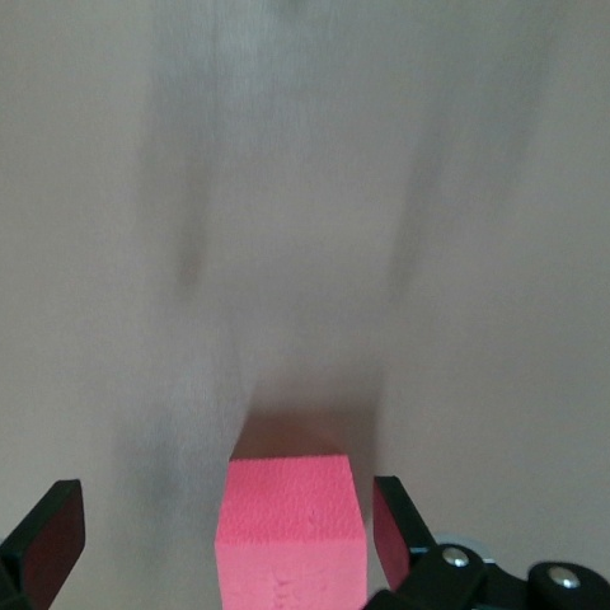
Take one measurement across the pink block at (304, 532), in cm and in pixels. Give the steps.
True size ≈ 5.6 cm
Edge pixels: (217, 532), (364, 532)
Size in the image = 364 - 217 = 147 px
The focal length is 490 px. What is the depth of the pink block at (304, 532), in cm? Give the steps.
Depth = focal length · true size / size in the image = 490 · 5.6 / 147 = 18.7 cm
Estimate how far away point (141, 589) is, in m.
0.271
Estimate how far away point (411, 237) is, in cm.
21.7
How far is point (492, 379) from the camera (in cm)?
23.0
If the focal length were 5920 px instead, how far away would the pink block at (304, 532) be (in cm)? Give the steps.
Depth = focal length · true size / size in the image = 5920 · 5.6 / 147 = 225.5 cm
